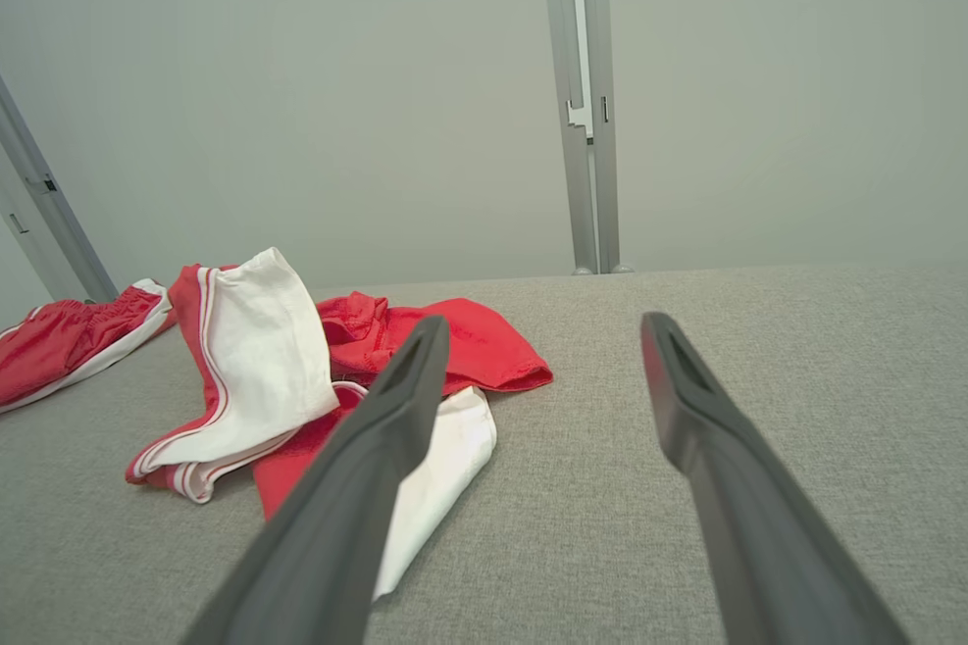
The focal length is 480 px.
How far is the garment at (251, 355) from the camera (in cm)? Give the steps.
Real span ~ 14.3 cm
Opposite edges: (223, 474), (277, 251)
Span in the image = sqrt((277 - 223)**2 + (474 - 251)**2) = 229 px
Depth = focal length * real span / span in the image = 480 * 14.3 / 229 = 30.0 cm
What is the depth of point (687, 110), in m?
0.680
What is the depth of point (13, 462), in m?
0.338
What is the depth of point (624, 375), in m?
0.329
